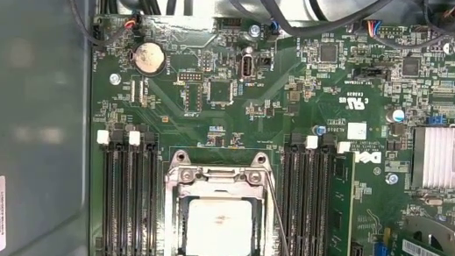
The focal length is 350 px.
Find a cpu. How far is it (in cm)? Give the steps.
Location: (221, 231)
Opposite edges: (185, 228), (252, 232)
Apparent size = sqrt((252 - 185)**2 + (232 - 228)**2) = 67 px
Real size ~ 4.6 cm
Depth = focal length * real size / apparent size = 350 * 4.6 / 67 = 24.0 cm
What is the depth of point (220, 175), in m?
0.240
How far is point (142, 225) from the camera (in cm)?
24.5
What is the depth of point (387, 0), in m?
0.225
